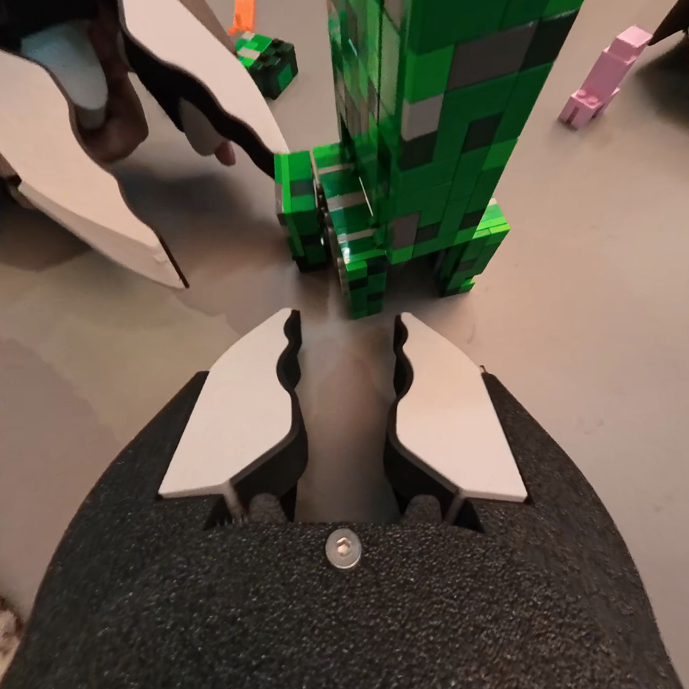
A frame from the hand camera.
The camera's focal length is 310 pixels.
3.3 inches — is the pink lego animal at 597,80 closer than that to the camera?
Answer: No.
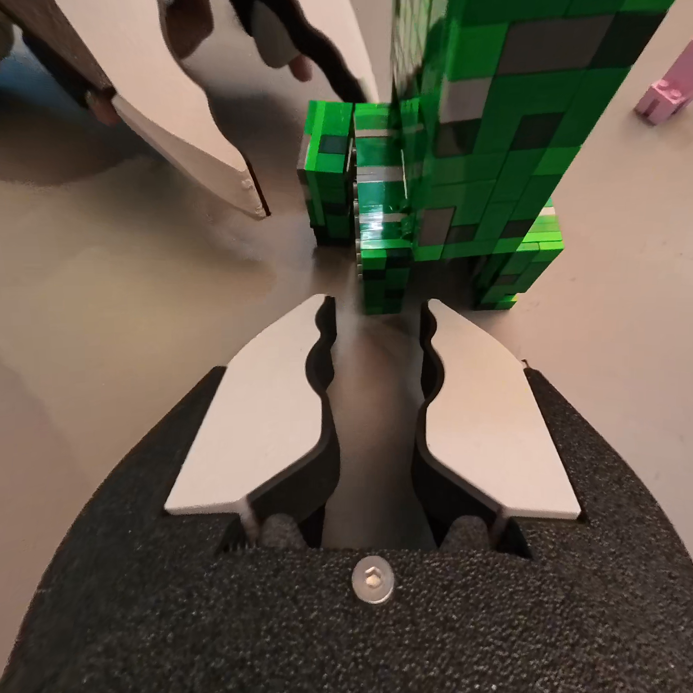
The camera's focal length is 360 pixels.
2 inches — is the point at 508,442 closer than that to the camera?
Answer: No.
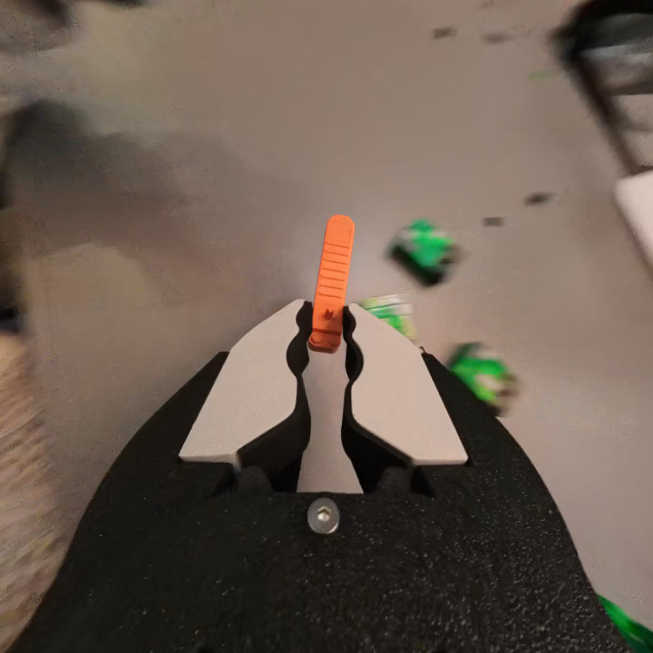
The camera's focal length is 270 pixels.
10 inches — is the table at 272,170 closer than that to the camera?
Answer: Yes.
